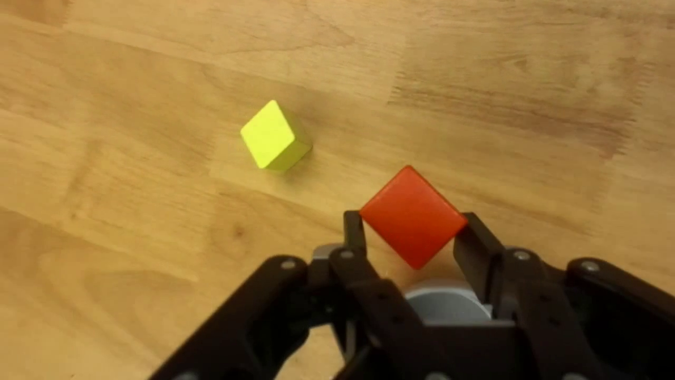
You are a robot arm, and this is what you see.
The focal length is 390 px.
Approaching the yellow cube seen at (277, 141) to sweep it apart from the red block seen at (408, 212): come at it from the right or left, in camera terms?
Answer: right
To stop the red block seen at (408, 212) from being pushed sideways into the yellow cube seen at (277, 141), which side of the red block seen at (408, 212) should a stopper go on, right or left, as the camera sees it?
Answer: left
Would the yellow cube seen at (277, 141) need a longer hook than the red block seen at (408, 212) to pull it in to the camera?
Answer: yes
